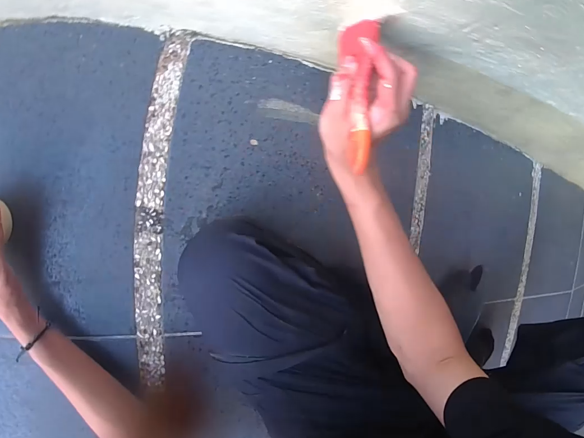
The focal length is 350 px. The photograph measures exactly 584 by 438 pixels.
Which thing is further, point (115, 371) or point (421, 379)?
point (115, 371)

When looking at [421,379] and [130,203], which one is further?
[130,203]

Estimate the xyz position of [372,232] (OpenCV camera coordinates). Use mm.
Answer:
(83, 13, 350)

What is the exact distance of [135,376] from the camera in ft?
1.246

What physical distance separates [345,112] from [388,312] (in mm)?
216

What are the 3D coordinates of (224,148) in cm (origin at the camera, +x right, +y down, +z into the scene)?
(-8.4, -8.7, 41.3)

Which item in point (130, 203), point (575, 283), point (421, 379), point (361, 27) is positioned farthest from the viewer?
point (575, 283)

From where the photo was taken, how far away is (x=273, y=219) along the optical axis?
45.4cm

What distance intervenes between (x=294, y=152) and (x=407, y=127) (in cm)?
22.0

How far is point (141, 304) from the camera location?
1.253 ft

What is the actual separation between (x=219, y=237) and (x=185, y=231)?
0.112m

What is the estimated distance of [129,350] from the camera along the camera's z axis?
0.377 m

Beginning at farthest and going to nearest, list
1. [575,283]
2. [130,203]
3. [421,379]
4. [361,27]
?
[575,283] > [130,203] > [421,379] > [361,27]

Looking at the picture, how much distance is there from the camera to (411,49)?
368 mm

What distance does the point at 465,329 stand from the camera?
53.0 cm

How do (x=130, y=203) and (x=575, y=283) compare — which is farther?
(x=575, y=283)

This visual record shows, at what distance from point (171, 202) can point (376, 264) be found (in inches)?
9.66

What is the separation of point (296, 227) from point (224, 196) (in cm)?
10.9

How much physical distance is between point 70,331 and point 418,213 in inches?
22.28

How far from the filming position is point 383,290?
35.8 centimetres

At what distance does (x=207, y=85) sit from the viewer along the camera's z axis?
39.4cm

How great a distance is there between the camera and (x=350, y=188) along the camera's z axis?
0.348 meters

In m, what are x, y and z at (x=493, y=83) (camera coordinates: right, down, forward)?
(0.280, -0.206, 0.407)
